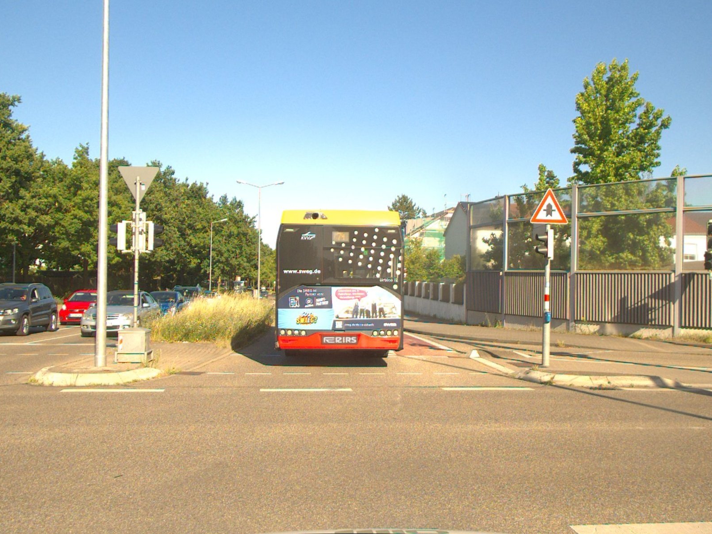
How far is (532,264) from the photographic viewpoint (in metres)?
29.5

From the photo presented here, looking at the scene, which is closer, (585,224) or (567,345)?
(567,345)

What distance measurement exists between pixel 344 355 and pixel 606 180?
1843 cm

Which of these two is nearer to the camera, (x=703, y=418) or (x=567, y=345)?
(x=703, y=418)

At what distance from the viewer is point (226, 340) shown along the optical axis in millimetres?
19292

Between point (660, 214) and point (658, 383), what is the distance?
16.5 metres

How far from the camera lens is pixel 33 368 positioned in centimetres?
1444

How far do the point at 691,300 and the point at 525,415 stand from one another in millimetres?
17454

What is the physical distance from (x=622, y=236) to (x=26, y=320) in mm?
21962

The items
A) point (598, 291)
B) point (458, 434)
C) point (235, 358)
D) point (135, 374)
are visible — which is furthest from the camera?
point (598, 291)

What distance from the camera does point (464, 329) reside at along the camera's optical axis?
31.8 m

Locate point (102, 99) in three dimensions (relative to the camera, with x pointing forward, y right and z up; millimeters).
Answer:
(12211, -4328, 2716)

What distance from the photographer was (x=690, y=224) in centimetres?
2433

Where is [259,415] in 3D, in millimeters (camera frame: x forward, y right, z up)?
(8964, -1209, -1770)

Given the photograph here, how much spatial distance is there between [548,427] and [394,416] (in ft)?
6.08

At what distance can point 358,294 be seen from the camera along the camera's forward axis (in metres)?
13.7

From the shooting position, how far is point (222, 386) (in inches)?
474

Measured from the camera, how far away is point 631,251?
96.0 feet

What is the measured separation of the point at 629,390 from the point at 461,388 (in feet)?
8.91

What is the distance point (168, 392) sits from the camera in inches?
440

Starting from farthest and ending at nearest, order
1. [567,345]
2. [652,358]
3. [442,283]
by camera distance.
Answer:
[442,283], [567,345], [652,358]

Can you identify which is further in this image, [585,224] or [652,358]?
[585,224]

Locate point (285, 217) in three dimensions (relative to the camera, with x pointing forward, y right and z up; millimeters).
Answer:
(13824, -1348, 906)
